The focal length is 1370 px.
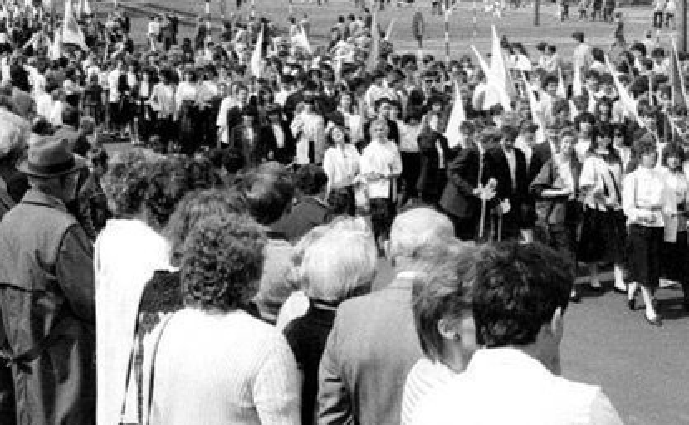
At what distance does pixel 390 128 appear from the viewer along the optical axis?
14.7m

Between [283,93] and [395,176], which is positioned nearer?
[395,176]

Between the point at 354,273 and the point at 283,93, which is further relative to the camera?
the point at 283,93

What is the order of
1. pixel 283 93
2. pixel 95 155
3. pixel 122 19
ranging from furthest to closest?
pixel 122 19 > pixel 283 93 > pixel 95 155

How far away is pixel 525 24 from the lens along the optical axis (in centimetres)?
6235

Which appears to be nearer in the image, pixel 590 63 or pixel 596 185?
pixel 596 185

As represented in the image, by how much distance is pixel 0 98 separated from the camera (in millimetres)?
9856

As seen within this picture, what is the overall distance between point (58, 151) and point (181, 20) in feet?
207

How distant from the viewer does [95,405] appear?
18.9 feet

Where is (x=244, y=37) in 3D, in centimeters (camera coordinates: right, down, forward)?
(-251, -443, 3468)

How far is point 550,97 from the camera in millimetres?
18454

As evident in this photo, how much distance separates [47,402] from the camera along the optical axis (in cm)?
572

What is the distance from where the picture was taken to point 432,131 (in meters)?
14.9

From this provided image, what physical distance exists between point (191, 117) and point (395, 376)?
16.4 metres

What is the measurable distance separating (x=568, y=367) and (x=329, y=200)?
231 cm

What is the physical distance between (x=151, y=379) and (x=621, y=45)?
34061 mm

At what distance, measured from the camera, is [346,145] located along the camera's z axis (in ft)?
47.7

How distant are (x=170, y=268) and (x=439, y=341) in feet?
4.91

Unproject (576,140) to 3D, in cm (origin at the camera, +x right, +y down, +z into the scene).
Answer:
(226, -70, 1326)

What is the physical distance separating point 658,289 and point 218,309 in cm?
961

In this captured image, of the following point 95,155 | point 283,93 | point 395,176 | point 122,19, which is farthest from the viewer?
point 122,19

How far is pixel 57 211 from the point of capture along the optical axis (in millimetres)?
5730

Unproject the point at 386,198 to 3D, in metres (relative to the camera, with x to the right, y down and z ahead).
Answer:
(0.43, -0.15, 14.12)
